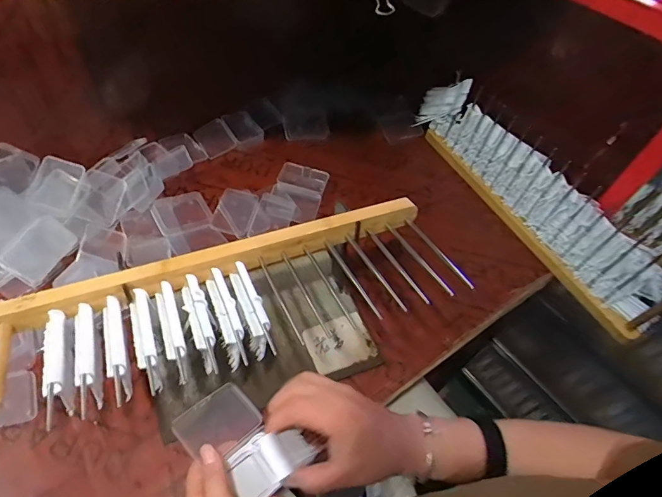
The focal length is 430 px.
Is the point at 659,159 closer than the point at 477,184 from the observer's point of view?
Yes

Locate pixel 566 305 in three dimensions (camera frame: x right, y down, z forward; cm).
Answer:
(48.8, 12.0, 94.9)

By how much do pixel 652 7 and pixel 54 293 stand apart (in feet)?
2.500

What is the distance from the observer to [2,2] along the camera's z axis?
484mm

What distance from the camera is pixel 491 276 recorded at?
68.2 cm

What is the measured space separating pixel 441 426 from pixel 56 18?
684 mm

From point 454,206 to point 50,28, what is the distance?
66.4 cm

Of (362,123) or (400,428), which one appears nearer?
(400,428)

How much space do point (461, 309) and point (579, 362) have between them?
0.481 m

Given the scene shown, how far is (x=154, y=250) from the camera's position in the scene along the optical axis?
0.632m

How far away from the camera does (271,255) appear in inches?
19.43

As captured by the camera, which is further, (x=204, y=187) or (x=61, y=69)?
(x=204, y=187)

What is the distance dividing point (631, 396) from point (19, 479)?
1053mm

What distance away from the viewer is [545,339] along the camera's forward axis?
3.238 feet

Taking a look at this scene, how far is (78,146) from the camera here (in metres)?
0.676

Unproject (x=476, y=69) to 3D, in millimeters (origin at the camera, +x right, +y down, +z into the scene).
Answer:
(247, -308, 761)

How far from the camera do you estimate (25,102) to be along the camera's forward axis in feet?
1.876

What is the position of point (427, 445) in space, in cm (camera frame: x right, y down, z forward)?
(8.8, 18.4, 40.8)

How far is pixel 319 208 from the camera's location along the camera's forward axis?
29.94 inches

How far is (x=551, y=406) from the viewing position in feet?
3.568

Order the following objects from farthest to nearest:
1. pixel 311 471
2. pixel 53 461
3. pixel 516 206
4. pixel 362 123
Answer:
1. pixel 362 123
2. pixel 516 206
3. pixel 53 461
4. pixel 311 471

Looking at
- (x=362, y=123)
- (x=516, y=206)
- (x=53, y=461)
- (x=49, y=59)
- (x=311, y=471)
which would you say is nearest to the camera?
(x=311, y=471)

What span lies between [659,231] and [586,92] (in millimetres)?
267
